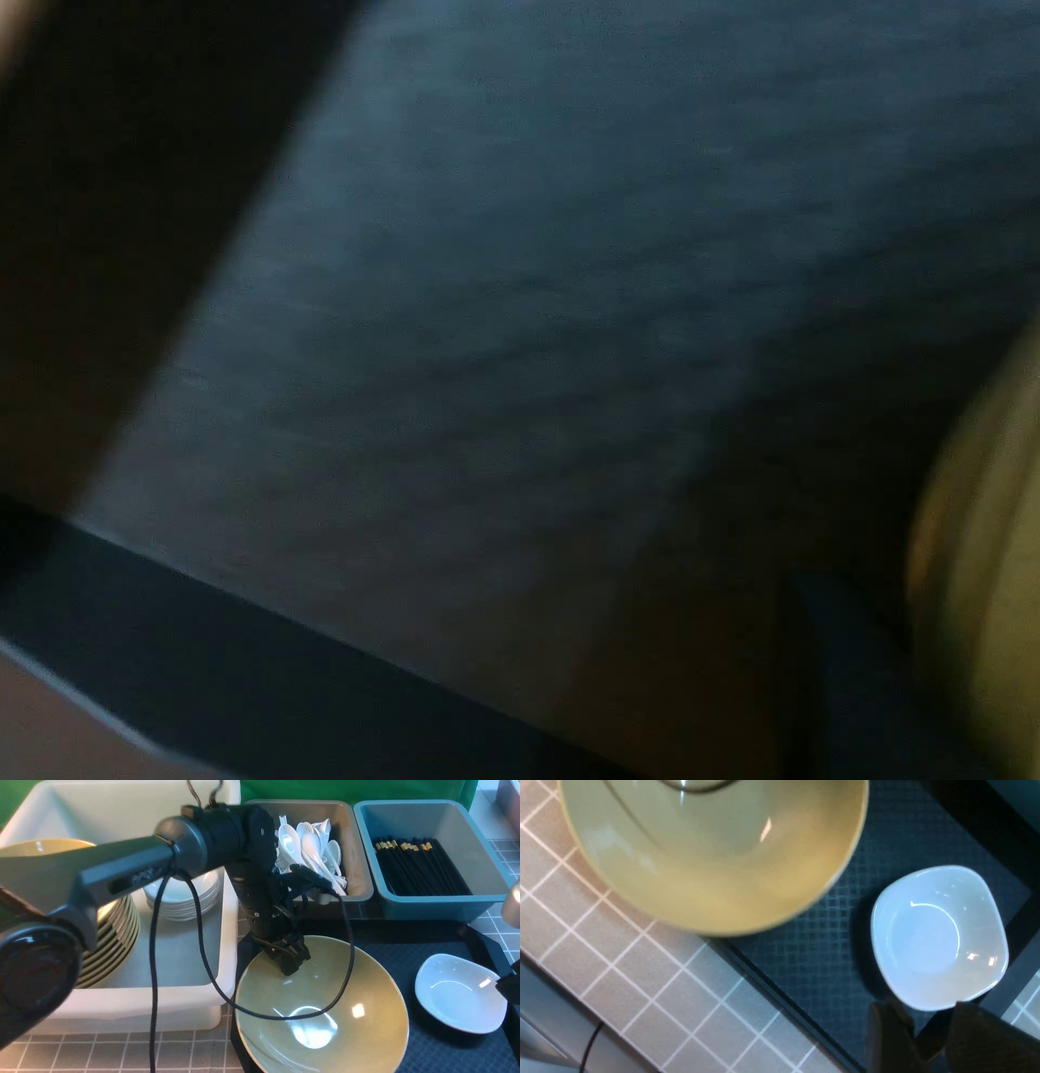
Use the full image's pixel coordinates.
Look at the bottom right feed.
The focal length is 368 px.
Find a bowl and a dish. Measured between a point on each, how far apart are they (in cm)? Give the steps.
Bowl: at (714, 853), depth ≈ 34.0 cm
Dish: at (939, 938), depth ≈ 37.3 cm
Difference across the image ≈ 23.4 cm
Depth difference = 37.3 − 34.0 = 3.3 cm
Total distance = √(difference across the image² + depth difference²) = √(23.4² + 3.3²) = 23.6 cm
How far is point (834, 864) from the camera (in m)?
0.28
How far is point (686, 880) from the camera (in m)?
0.32
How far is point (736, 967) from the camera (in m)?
0.35
